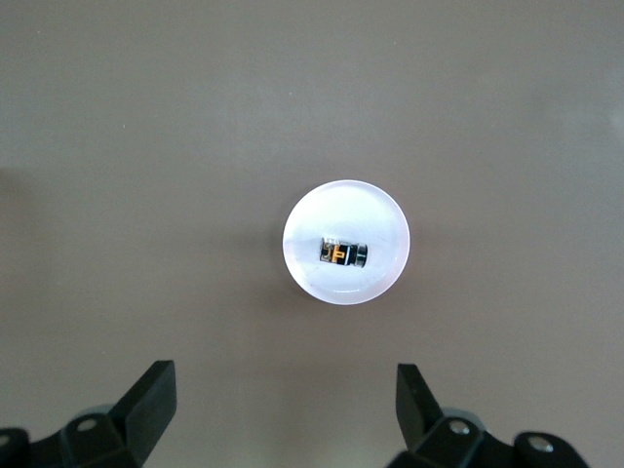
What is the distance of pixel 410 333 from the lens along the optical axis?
592mm

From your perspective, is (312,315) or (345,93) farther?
(312,315)

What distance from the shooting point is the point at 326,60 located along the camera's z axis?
518 millimetres

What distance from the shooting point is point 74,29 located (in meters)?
0.51

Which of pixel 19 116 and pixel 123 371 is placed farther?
pixel 123 371

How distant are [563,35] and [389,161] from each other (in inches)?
11.43

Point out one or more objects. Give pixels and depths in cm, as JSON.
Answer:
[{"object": "switch", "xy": [342, 254], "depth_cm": 53.4}]

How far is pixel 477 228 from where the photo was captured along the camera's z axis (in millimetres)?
563

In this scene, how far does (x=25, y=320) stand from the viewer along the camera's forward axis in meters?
0.58

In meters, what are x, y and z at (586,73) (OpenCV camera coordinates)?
(0.382, -0.227, 0.524)

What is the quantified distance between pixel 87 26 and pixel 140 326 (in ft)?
1.42

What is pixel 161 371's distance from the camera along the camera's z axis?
13.7cm

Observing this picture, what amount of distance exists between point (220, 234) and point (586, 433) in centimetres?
68.1

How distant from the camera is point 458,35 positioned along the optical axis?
1.685 feet

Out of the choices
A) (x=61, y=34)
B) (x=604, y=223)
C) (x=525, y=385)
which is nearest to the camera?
(x=61, y=34)

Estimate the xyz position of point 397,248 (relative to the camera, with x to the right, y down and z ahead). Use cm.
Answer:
(12.3, 1.9, 55.9)

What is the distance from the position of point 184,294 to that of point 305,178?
255 mm

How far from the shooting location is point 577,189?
1.818 ft
